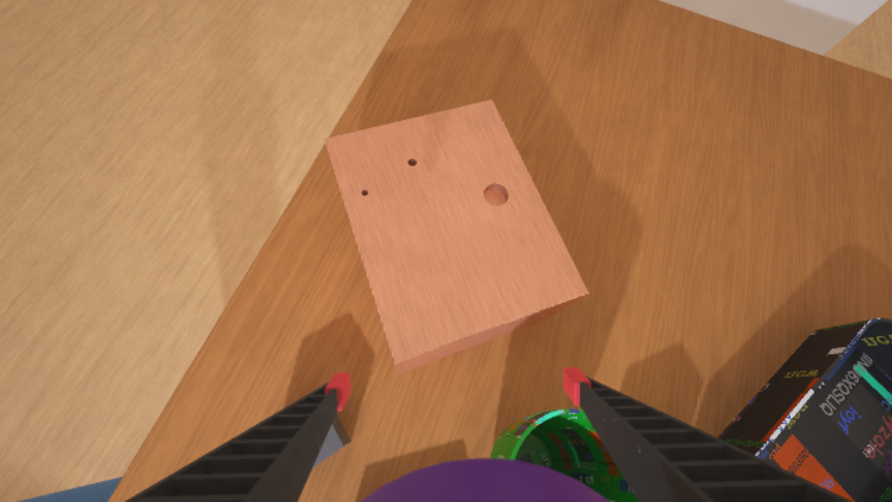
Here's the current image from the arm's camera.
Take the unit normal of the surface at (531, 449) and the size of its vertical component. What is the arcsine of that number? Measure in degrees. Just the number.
90
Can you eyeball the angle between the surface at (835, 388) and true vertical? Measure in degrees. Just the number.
90
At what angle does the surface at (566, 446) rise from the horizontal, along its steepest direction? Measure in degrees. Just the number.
79
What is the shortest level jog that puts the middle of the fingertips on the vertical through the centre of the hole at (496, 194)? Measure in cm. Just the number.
13.5
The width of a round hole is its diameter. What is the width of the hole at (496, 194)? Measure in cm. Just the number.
1.8
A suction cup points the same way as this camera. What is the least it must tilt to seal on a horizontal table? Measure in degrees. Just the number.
22
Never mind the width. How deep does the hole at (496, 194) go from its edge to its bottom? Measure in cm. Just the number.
0.7
